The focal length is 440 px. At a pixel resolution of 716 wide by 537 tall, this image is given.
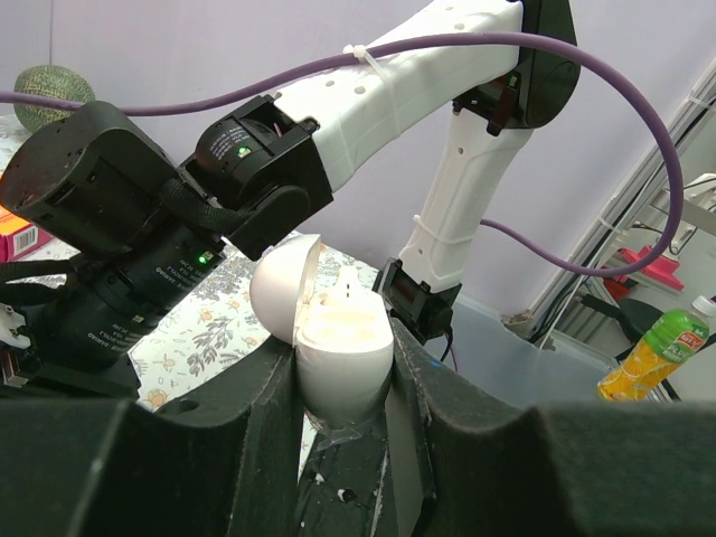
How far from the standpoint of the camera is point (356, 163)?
0.30m

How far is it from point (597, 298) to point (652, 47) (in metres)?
0.59

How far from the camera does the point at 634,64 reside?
2.087 ft

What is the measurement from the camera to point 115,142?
0.20 meters

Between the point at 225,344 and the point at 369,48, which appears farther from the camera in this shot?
the point at 225,344

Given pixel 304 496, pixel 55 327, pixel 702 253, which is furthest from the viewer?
pixel 702 253

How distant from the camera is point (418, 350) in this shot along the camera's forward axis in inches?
4.31

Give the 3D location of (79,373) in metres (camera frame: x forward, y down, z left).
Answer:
(0.255, 0.059, 0.158)

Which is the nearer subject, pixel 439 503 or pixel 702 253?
pixel 439 503

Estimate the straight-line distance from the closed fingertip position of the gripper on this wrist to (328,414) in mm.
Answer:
47

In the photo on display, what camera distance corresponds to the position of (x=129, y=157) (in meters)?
0.21

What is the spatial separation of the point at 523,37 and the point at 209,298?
44.1 centimetres

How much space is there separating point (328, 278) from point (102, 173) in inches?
20.49

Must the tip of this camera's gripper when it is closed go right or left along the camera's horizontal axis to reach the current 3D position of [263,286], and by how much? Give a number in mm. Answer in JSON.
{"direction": "left", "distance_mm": 20}

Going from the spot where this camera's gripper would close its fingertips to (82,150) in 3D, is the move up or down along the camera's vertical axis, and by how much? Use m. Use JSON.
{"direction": "up", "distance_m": 0.074}

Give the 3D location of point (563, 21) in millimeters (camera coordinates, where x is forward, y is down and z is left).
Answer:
(312, -180, -154)

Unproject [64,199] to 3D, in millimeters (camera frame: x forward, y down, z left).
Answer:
(198, -33, 130)

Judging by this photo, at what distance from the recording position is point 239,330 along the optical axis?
0.53 m

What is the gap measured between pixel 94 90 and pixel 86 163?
2.576 feet

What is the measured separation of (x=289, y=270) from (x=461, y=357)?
611 mm

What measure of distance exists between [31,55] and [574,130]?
947 millimetres

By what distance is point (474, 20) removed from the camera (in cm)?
29.1

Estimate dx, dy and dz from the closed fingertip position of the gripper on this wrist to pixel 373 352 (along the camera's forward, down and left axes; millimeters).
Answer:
(-49, 0, -7)

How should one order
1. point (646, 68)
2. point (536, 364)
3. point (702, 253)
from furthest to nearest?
point (702, 253)
point (536, 364)
point (646, 68)

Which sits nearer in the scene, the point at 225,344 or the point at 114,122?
the point at 114,122

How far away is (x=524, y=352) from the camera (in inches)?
30.13

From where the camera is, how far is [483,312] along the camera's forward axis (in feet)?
2.71
